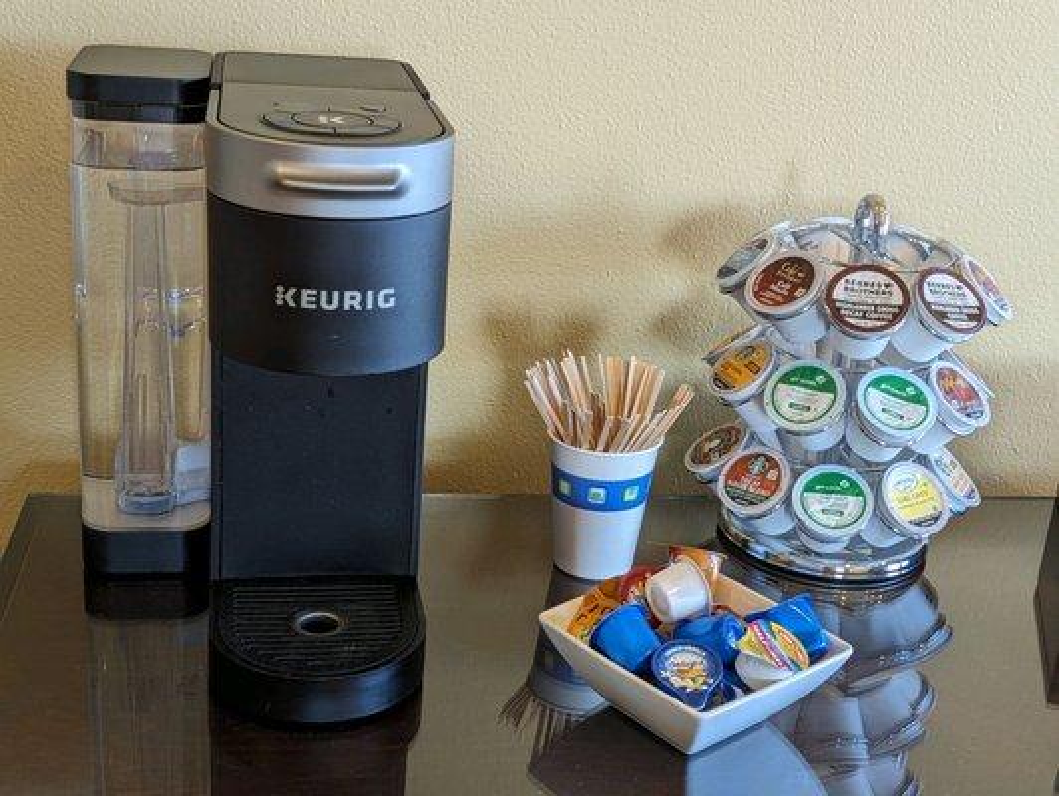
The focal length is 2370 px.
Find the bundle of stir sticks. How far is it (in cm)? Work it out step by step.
Position in the image: (604, 402)
Edges: (526, 389), (679, 414)
Span in the image = sqrt((679 - 526)^2 + (414 - 389)^2) = 155 px
Real span: about 9.3 cm
Depth = focal length * real span / span in the image = 2370 * 9.3 / 155 = 142.2 cm
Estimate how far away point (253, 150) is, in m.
1.13
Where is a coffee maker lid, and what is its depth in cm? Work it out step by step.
Position in the image: (325, 138)
Edges: (208, 118), (450, 158)
Span in the image = sqrt((450 - 208)^2 + (158 - 118)^2) = 245 px
Real span: about 12.0 cm
Depth = focal length * real span / span in the image = 2370 * 12.0 / 245 = 116.1 cm
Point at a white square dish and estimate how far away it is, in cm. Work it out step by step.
Position in the image: (675, 711)
Edges: (560, 651), (823, 683)
Span in the image = sqrt((823 - 560)^2 + (683 - 651)^2) = 265 px
Real span: about 13.9 cm
Depth = focal length * real span / span in the image = 2370 * 13.9 / 265 = 124.3 cm
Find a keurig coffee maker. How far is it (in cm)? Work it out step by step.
Position in the image: (319, 375)
Edges: (313, 721), (331, 58)
Span in the image = sqrt((331 - 313)^2 + (721 - 58)^2) = 663 px
Real span: about 34.7 cm
Depth = focal length * real span / span in the image = 2370 * 34.7 / 663 = 124.0 cm
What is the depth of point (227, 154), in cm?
114.0
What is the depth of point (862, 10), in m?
1.48
